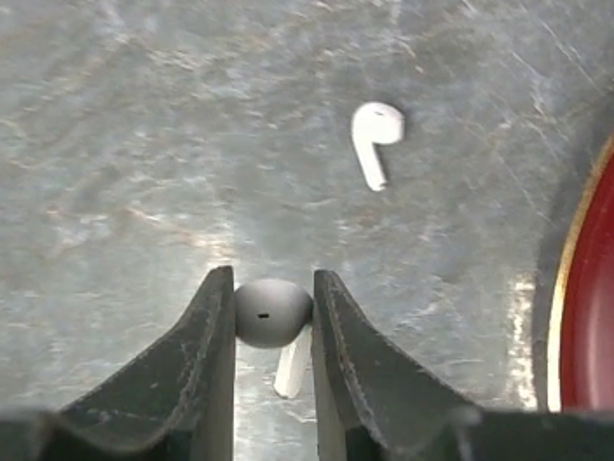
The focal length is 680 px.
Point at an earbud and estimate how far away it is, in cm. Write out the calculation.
Position in the image: (377, 121)
Opposite edges: (363, 169), (385, 105)
Span in pixels = sqrt((385 - 363)^2 + (169 - 105)^2) = 68 px
Real span ≈ 2.5 cm
Distance from the camera = focal length * real span / span in pixels = 680 * 2.5 / 68 = 25.0 cm
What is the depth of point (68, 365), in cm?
28.5
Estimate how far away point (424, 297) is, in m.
0.251
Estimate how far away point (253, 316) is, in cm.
14.9
